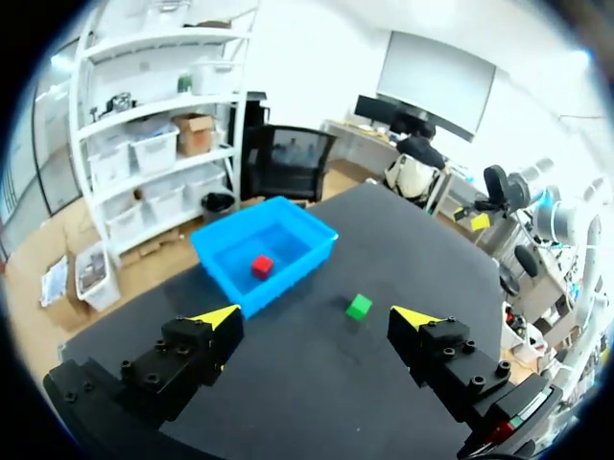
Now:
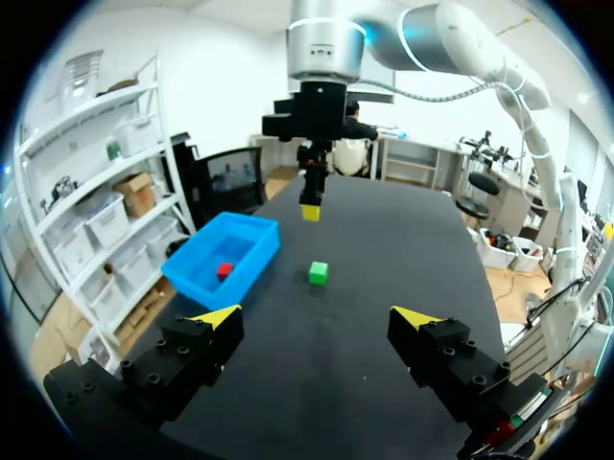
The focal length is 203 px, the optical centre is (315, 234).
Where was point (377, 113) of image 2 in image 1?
[452, 146]
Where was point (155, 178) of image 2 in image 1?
[218, 125]
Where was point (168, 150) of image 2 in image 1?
[240, 103]
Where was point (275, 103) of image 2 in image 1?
[360, 97]
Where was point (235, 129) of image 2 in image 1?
[315, 110]
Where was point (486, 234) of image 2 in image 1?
[507, 310]
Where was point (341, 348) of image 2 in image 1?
[350, 394]
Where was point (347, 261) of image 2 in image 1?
[389, 302]
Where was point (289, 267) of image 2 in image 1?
[329, 287]
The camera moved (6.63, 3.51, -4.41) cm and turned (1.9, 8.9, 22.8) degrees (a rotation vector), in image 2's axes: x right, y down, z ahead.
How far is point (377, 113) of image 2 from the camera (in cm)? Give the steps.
Match in image 1: (452, 146)
Lens distortion: too large to triangulate
Estimated depth ≈ 265.9 cm
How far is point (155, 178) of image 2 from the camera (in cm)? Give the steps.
Match in image 1: (218, 125)
Lens distortion: too large to triangulate
Estimated depth ≈ 131.0 cm
